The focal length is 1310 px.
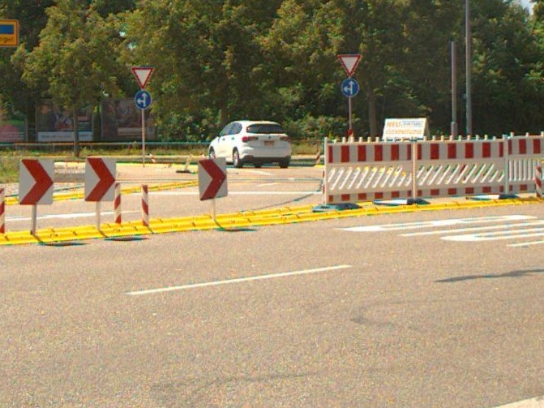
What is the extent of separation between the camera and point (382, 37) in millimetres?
55710

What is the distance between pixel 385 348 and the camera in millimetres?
8571

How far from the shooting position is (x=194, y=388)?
23.7 ft

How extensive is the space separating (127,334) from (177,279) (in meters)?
2.81

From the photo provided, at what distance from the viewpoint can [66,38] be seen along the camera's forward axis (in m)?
67.3

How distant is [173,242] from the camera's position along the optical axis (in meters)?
15.3

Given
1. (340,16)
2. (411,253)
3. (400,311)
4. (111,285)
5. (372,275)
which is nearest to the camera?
(400,311)

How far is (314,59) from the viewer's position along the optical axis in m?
55.4

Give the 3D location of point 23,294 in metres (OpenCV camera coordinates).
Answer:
(-2.02, 0.71, 10.61)

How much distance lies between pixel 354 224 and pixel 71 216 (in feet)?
13.6

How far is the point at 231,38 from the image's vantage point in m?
61.1

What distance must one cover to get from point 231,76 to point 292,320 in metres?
50.0

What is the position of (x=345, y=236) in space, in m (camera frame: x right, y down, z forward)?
(0.88, 0.37, 16.03)

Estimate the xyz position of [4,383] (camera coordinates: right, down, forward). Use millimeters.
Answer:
(-1503, 960, 7335)

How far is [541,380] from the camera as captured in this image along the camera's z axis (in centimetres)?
767

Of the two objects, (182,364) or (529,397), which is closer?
(529,397)

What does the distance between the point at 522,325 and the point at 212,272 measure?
11.8 feet

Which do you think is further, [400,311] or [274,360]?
[400,311]

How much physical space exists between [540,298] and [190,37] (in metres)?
50.7

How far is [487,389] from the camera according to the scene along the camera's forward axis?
24.3 ft

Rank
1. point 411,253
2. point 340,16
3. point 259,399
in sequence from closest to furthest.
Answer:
point 259,399
point 411,253
point 340,16

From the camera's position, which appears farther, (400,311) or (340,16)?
(340,16)

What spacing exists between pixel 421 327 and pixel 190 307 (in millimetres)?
1823
